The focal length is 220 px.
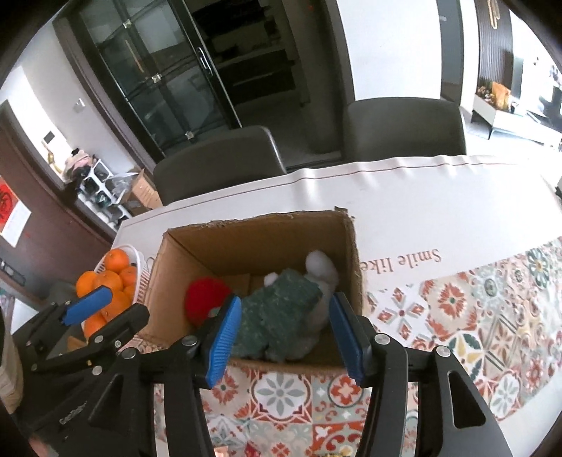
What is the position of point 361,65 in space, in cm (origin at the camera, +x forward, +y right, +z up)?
(80.8, 41.0, 93.7)

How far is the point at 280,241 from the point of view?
254 millimetres

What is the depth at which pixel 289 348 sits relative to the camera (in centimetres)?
21.0

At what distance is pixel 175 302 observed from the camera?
0.26m

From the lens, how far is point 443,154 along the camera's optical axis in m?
0.43

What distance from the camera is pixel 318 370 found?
137 mm

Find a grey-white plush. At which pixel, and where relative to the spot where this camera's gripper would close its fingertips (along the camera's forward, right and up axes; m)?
(318, 265), offset (0.127, 0.039, 0.008)

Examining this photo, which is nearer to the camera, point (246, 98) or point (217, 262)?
point (217, 262)

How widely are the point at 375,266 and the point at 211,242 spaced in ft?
0.81

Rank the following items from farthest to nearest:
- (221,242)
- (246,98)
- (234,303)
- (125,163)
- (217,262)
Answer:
(246,98)
(125,163)
(217,262)
(221,242)
(234,303)

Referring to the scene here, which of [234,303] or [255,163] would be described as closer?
[234,303]

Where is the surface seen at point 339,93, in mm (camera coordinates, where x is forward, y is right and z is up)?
(1160, 368, 990)

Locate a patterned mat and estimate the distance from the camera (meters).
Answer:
[457,316], 0.235 meters

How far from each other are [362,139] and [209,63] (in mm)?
1062

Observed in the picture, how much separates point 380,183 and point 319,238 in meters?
0.26

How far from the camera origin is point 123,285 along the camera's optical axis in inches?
13.98

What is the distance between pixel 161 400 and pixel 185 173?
20.99 inches

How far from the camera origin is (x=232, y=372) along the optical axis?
0.29 meters

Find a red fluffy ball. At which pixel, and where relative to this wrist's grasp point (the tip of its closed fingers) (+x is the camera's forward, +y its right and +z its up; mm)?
(204, 297), offset (139, -108, -38)

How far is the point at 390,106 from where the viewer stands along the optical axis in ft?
1.34

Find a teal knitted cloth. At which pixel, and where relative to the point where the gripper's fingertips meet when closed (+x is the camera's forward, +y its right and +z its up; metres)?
[281, 316], offset (0.090, -0.004, -0.042)
